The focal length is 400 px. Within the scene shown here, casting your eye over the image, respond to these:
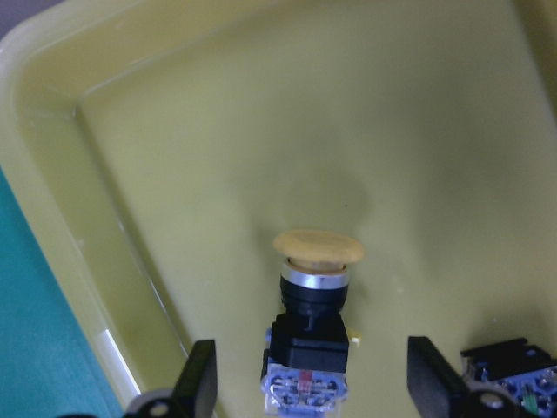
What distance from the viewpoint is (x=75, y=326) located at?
0.699ft

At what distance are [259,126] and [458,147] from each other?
0.10 m

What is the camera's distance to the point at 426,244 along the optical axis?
0.670 feet

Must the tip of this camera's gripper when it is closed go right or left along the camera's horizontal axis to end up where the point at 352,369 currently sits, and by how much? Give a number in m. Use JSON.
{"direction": "right", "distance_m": 0.026}

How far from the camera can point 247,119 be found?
20.0cm

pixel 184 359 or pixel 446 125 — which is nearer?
pixel 184 359

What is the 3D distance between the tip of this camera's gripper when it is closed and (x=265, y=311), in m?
0.05

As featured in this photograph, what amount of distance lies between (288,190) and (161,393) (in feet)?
0.37

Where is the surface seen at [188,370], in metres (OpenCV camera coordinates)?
(-0.031, 0.054, 0.136)

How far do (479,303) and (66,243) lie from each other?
20.3 centimetres

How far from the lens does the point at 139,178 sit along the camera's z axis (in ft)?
0.67

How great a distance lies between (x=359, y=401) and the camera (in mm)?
214

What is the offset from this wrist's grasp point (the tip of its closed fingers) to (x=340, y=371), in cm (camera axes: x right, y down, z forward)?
(1.4, 1.2, 1.4)

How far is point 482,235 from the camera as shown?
0.667ft

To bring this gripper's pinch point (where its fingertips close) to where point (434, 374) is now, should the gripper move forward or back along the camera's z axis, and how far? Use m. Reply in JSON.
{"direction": "back", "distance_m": 0.026}

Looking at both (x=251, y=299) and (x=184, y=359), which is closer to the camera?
(x=184, y=359)

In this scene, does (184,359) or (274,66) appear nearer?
(184,359)

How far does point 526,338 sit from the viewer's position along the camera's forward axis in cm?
20.9

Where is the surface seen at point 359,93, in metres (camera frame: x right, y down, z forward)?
(0.039, -0.057, 0.199)

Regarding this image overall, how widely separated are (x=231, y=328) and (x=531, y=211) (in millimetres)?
163

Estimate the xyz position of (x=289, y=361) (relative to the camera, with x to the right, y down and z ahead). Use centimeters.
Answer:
(0.4, 6.6, 17.4)

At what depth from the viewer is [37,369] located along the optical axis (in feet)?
0.71

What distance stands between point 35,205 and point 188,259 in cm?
7.4

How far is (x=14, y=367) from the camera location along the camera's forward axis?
8.50 inches

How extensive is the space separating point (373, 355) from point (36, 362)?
0.18 meters
